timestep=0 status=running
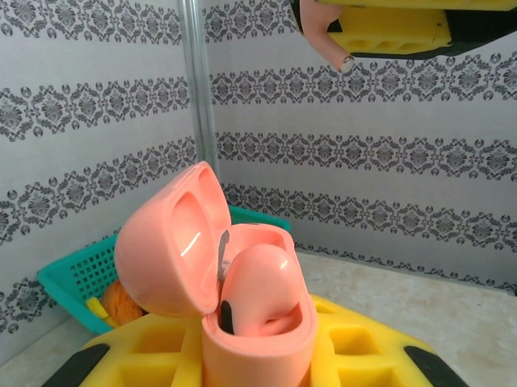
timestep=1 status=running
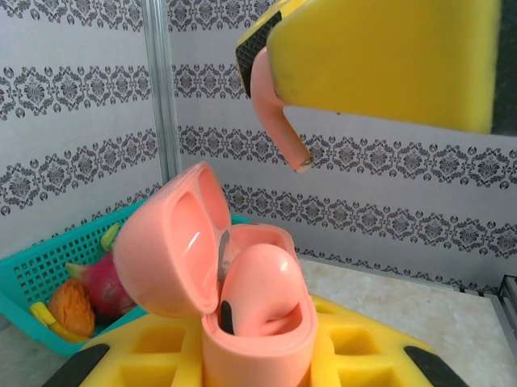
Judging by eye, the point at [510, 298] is 54.9 centimetres from the camera.
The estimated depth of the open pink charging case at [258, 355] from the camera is 4.9 centimetres.
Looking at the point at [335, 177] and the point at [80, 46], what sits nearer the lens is the point at [80, 46].
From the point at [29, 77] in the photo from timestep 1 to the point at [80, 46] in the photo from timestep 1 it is 11.2 centimetres.
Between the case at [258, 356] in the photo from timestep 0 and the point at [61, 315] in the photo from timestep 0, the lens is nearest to the case at [258, 356] in the photo from timestep 0.
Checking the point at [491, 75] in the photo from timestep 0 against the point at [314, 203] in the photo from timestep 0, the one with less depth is the point at [491, 75] in the photo from timestep 0.
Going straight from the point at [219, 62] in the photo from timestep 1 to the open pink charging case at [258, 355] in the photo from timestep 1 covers 68.3 centimetres.
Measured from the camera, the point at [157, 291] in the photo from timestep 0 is 5.0 centimetres away.
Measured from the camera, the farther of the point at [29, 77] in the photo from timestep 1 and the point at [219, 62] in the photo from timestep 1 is the point at [219, 62] in the photo from timestep 1.
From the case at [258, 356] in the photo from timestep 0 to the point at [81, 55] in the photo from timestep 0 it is 59.2 centimetres.
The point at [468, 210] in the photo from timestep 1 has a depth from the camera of 57.2 centimetres.
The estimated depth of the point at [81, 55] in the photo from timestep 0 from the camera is 50.7 centimetres.
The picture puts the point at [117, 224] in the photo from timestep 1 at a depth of 60.6 centimetres.
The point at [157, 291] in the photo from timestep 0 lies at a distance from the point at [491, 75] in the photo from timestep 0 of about 62.5 centimetres.
